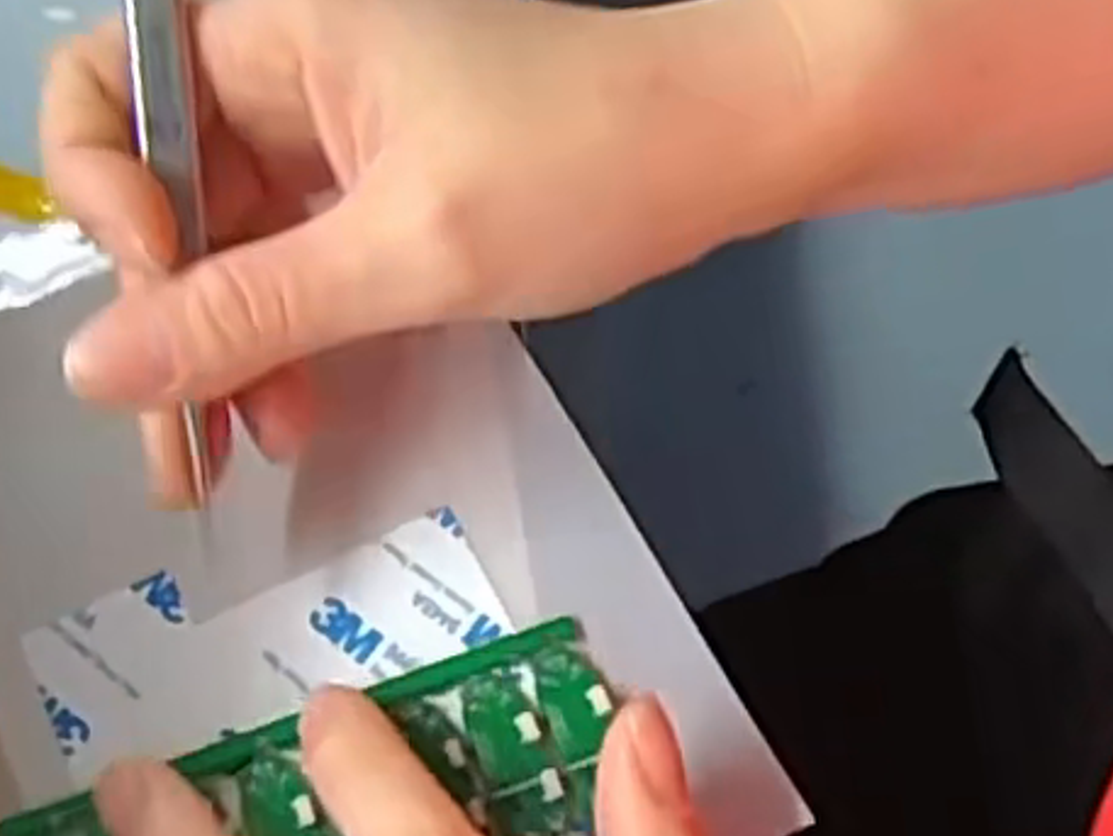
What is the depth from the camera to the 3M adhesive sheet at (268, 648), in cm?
25.0
